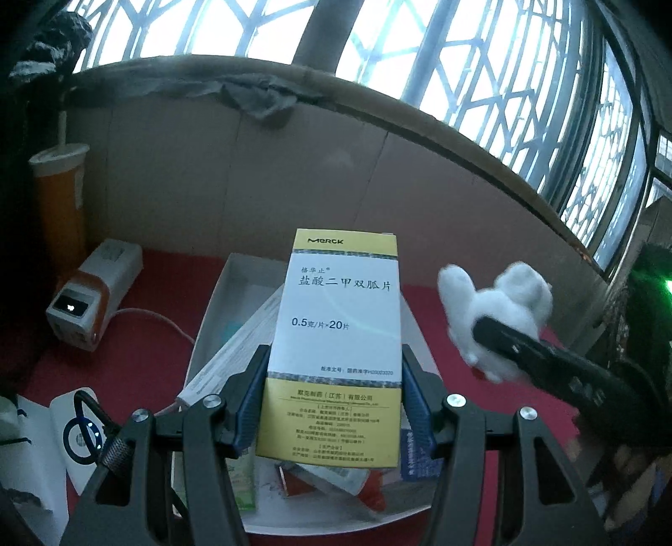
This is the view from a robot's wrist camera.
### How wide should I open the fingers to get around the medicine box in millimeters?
approx. 55 mm

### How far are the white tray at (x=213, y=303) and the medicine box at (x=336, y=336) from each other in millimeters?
approx. 200 mm

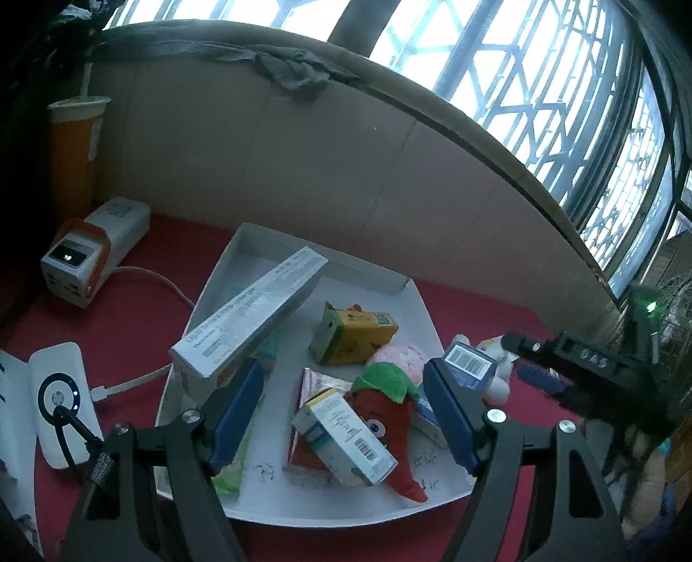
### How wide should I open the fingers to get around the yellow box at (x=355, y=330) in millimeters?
approx. 72 mm

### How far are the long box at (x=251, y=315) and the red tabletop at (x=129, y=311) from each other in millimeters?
approx. 142 mm

